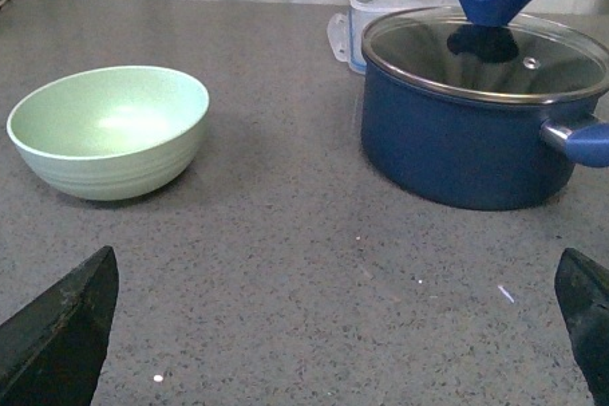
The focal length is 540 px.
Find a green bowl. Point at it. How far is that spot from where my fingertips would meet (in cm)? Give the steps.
Where the fingertips would meet: pixel (325, 261), depth ≈ 10.0 cm
Green bowl: pixel (105, 134), depth ≈ 42.7 cm
Forward = object depth − fingertip depth = 42.7 − 10.0 = 32.7 cm
Right of the fingertips ≈ -15.1 cm
Down from the fingertips ≈ -2.8 cm
Distance = √(forward² + right² + down²) = √(32.7² + (-15.1)² + (-2.8)²) = 36.1 cm
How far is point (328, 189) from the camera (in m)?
0.39
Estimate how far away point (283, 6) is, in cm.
76.9
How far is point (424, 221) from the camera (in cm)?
35.5
